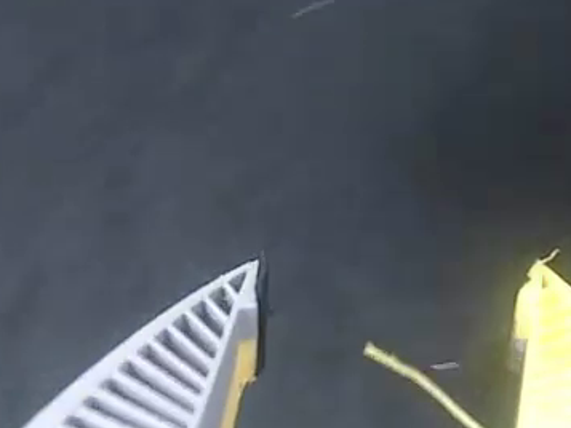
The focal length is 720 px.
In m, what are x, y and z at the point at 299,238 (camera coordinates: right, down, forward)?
(0.005, 0.008, 0.245)

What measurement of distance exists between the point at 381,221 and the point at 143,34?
116 millimetres

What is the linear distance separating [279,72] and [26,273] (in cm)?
11.4

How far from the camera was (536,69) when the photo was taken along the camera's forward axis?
0.779ft

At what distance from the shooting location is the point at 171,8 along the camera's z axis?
0.275m

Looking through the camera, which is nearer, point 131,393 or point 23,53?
point 131,393

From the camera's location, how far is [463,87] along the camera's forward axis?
242 mm

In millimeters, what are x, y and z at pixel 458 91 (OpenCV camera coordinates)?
(59, -42, 242)

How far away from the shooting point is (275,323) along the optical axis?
0.241 metres

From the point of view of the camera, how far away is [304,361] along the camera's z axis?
23.6cm

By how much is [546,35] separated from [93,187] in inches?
6.64

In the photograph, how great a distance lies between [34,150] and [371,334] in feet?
0.467

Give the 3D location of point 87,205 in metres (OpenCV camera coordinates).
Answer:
(-0.070, -0.003, 0.267)

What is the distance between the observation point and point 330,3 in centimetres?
26.0

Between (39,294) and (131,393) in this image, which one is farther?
(39,294)

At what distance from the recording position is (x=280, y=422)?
0.768 ft

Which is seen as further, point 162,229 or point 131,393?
point 162,229

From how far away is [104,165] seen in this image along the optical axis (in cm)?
26.8

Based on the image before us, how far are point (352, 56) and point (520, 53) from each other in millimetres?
59

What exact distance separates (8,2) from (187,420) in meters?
0.248

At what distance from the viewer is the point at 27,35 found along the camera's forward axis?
28.9 cm
